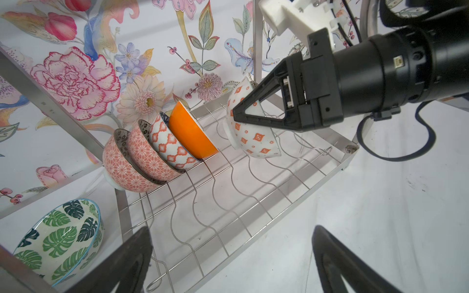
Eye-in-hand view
Aligning the TCP with the green leaf bowl at column 61, row 240 requires a shift to the left.
The fingertips would draw level with the green leaf bowl at column 61, row 240 after a forward move of 12.0 cm.
In the gripper's frame, the green leaf bowl at column 61, row 240 sits relative to its pointing line, up or down, at 18.2 cm down.
